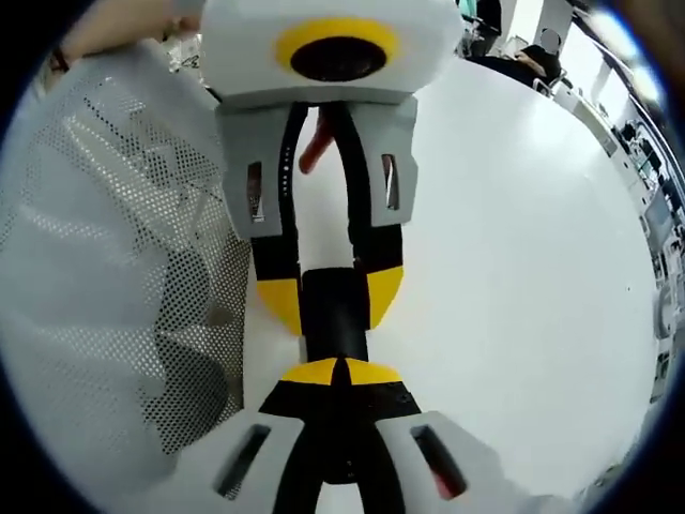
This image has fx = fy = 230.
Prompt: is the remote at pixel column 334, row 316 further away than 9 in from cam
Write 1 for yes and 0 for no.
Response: 0

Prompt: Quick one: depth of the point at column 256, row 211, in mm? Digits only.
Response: 100

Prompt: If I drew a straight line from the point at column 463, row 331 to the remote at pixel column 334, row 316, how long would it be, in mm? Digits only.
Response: 97

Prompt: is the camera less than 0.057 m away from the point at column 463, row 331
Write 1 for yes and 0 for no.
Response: 0

